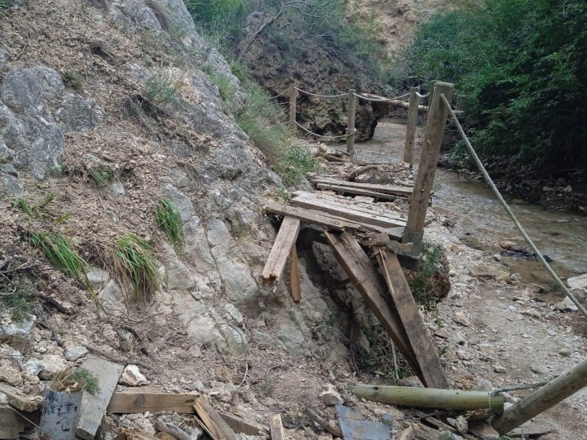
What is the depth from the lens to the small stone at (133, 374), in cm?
310.0
